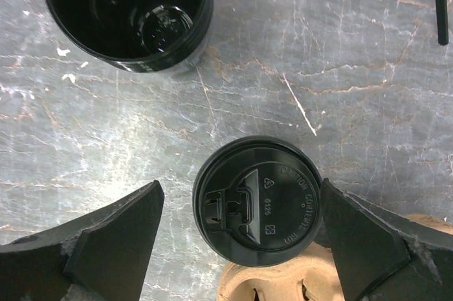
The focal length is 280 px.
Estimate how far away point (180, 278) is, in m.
0.289
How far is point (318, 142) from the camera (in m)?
0.280
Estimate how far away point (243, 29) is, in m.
0.266
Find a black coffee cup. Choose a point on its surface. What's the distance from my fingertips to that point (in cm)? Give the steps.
Where the fingertips would meet: at (240, 187), depth ~ 15.0 cm
Black coffee cup: at (145, 35), depth ~ 23.8 cm
Forward = object depth - fingertip depth = 23.8 - 15.0 = 8.8 cm
Right of the fingertips ~ -8.3 cm
Down from the fingertips ~ -12.0 cm
Straight-line distance = sqrt(forward**2 + right**2 + down**2) = sqrt(8.8**2 + (-8.3)**2 + (-12.0)**2) = 17.0 cm
